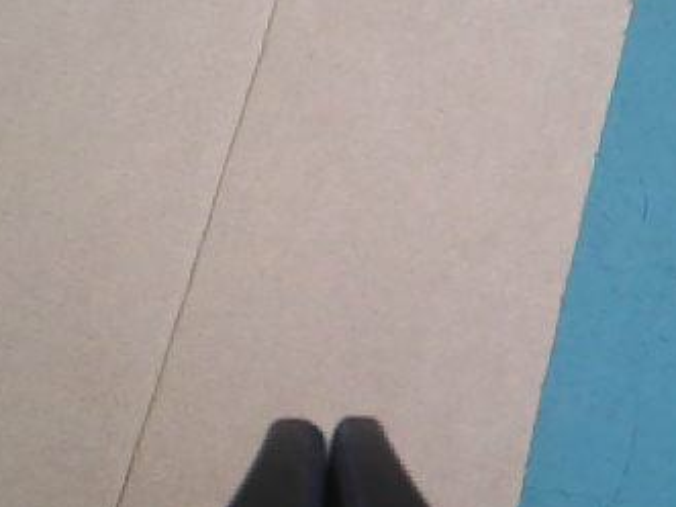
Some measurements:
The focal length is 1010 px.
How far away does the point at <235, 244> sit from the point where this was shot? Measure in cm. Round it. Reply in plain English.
The point at <235, 244> has a depth from the camera of 27 cm.

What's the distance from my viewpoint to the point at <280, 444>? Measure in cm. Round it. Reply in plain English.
From where the picture was taken, the point at <280, 444> is about 11 cm away.

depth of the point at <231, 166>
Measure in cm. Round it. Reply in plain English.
The picture puts the point at <231, 166> at a depth of 27 cm.

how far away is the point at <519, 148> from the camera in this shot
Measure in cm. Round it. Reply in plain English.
From the viewpoint of this photo, the point at <519, 148> is 29 cm away.

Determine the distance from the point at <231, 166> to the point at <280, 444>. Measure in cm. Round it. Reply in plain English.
Measured in 3D, the distance from the point at <231, 166> to the point at <280, 444> is 17 cm.

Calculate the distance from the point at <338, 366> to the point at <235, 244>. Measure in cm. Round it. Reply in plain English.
In the real scene, the point at <338, 366> and the point at <235, 244> are separated by 4 cm, point to point.

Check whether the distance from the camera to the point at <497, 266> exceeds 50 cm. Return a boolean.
false

